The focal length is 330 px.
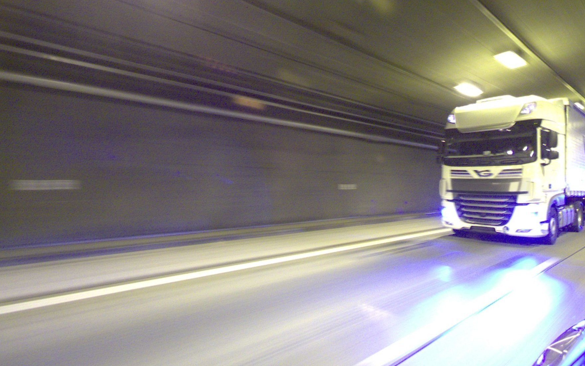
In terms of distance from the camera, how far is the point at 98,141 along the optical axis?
798cm

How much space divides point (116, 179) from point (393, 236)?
760 centimetres

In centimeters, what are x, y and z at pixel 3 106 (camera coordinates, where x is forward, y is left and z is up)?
(688, 601, 153)

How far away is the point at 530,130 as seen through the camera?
830 centimetres

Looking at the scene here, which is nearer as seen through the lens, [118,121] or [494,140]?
[118,121]

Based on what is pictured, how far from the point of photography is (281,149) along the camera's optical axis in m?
11.6

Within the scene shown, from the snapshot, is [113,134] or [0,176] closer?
[0,176]

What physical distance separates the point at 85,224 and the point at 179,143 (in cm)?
301

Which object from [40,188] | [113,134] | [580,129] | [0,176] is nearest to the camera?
[0,176]

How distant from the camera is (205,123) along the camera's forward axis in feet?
32.0

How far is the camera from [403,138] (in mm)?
16074

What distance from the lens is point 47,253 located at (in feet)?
21.4

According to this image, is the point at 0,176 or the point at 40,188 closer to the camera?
the point at 0,176

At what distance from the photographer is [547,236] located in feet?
27.9

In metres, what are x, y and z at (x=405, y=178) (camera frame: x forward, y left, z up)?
(16.59, -5.67, 0.20)

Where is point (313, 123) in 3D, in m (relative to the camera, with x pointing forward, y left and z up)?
(12.21, -0.79, 2.13)

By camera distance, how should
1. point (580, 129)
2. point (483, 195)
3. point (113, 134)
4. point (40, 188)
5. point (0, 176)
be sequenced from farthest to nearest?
point (580, 129), point (483, 195), point (113, 134), point (40, 188), point (0, 176)

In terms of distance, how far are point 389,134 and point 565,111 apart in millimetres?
7219

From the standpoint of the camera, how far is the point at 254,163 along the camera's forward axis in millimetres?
10871

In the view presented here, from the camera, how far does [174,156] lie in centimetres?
915

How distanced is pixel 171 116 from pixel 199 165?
150 cm

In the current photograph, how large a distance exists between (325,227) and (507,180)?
5.54 metres

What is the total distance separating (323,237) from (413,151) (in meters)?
10.1
